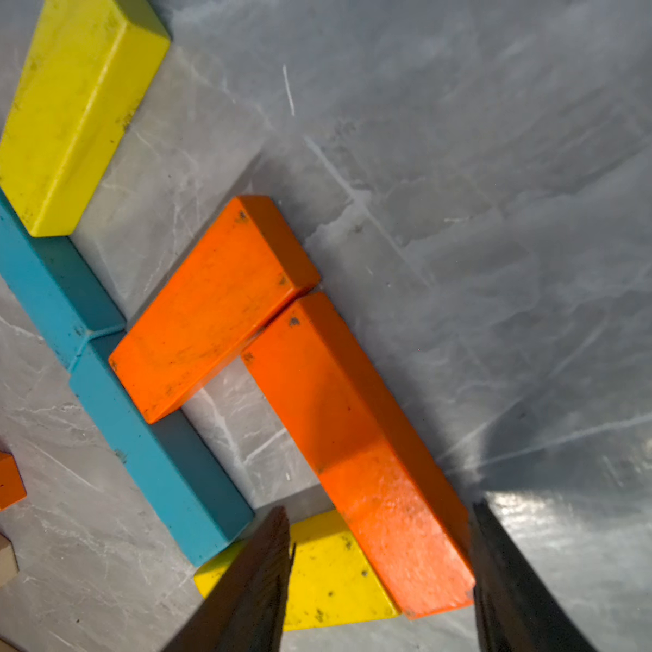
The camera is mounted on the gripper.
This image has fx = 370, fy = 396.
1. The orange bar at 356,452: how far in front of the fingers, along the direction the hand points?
That'd be 0.5 in.
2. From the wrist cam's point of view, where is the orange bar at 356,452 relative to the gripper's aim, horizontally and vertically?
Move 0.3 in to the left and 0.4 in up.
